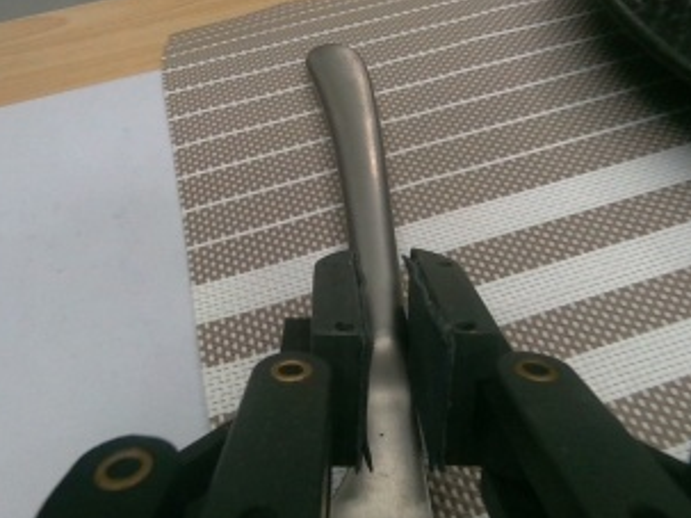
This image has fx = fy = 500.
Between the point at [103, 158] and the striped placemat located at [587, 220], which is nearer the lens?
the striped placemat located at [587, 220]

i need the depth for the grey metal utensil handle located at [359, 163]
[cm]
12.9 centimeters

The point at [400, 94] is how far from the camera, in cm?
15.6 centimeters

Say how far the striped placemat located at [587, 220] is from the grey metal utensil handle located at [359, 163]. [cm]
6.0 centimeters

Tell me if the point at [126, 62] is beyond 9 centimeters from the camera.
yes

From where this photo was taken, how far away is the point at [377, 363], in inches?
3.6 inches

